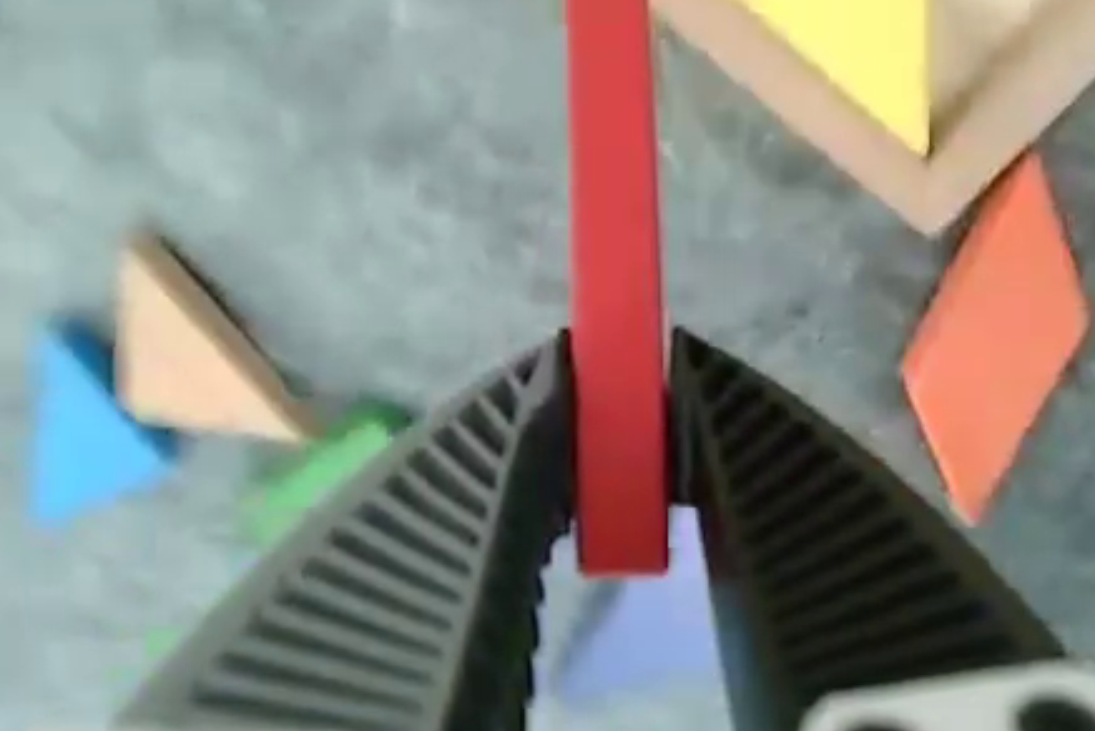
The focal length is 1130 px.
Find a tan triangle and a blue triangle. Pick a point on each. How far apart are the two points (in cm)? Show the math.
Tan triangle: at (194, 352), depth ~ 20.5 cm
Blue triangle: at (81, 428), depth ~ 21.2 cm
Offset in the image plane ~ 2.8 cm
Depth offset = 21.2 - 20.5 = 0.7 cm
Total distance = sqrt(offset in the image plane**2 + depth offset**2) = sqrt(2.8**2 + 0.7**2) = 2.9 cm
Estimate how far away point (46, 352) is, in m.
0.20
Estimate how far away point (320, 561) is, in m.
0.09
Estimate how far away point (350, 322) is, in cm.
21.1
